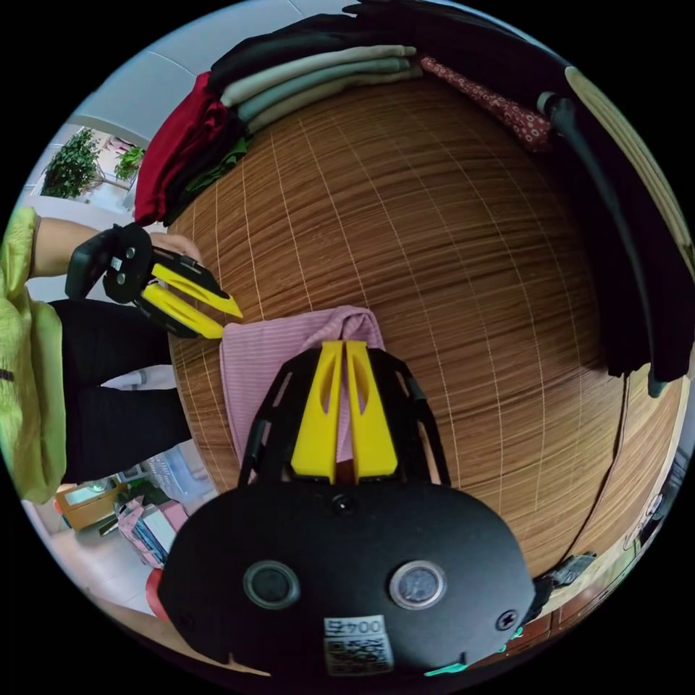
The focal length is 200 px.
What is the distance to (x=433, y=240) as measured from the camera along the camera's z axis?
0.185 meters
